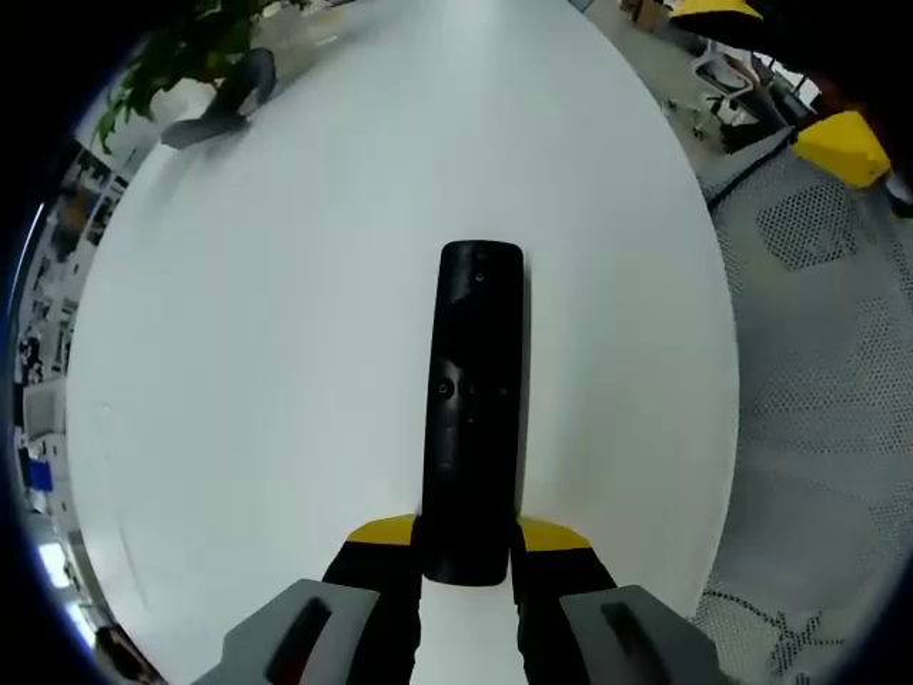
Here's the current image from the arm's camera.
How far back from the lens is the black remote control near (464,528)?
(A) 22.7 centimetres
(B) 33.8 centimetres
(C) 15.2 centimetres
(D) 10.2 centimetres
D
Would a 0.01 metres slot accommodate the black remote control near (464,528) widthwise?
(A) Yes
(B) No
B
